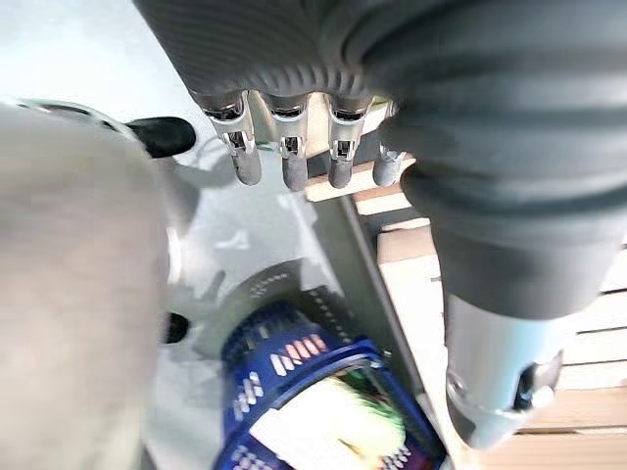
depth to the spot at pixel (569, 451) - 48.1 centimeters
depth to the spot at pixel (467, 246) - 6.5 centimeters
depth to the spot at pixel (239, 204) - 67.0 centimeters
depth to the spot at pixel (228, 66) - 7.6 centimeters
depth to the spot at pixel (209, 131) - 60.5 centimeters
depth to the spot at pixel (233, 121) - 13.0 centimeters
